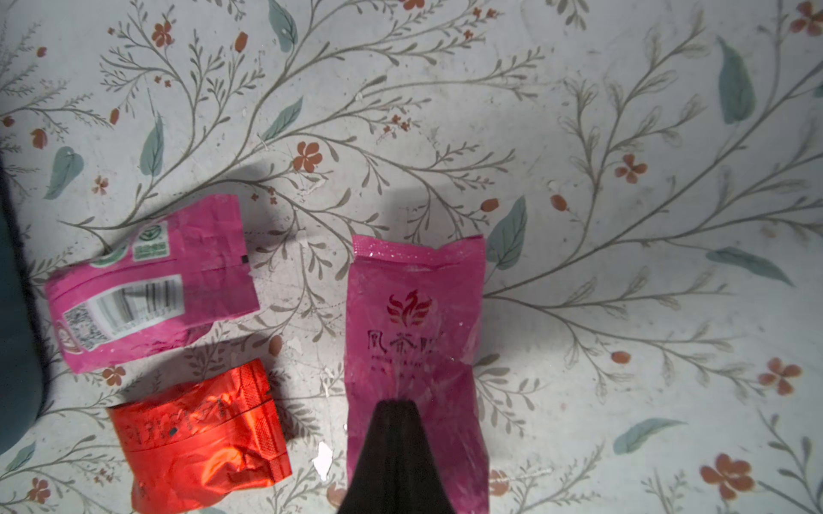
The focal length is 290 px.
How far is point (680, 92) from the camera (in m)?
0.129
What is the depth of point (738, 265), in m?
0.128
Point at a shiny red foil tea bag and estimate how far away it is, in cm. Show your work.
Location: (201, 436)
Edges: (130, 465), (278, 418)
Size in the image = √((278 − 130)² + (465 − 418)²) = 155 px
Physical size ≈ 7.6 cm
Distance = focal length × physical size ÷ size in the image = 290 × 7.6 ÷ 155 = 14.2 cm
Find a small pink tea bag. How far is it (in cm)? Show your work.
Location: (135, 302)
Edges: (131, 234), (180, 346)
Size in the image = √((180 − 131)² + (346 − 234)²) = 122 px
Physical size ≈ 4.5 cm
Distance = focal length × physical size ÷ size in the image = 290 × 4.5 ÷ 122 = 10.7 cm
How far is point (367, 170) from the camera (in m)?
0.148
